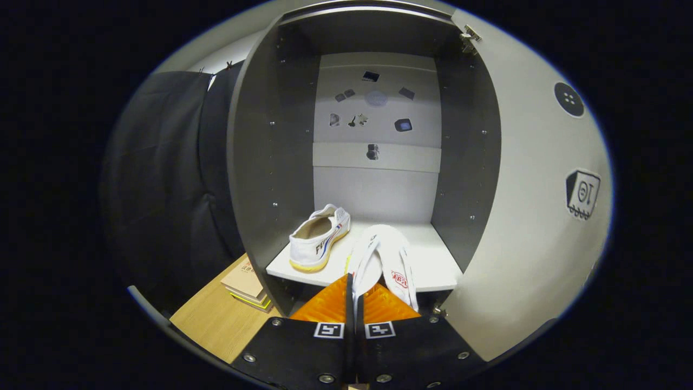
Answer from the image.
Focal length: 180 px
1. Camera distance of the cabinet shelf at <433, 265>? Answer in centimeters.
28.0
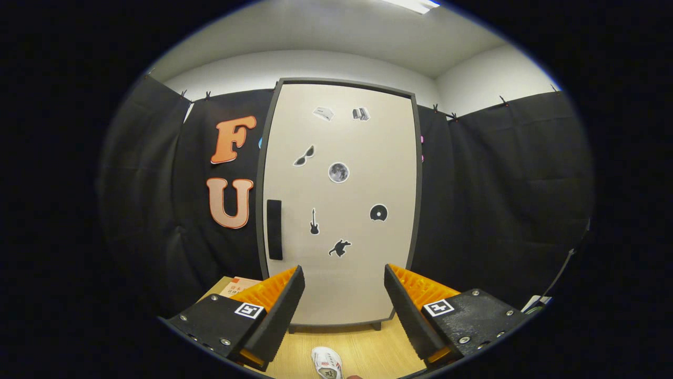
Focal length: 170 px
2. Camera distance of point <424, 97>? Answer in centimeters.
123.9
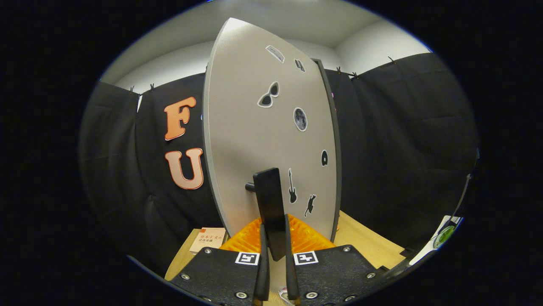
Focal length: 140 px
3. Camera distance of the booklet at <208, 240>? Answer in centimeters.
51.2
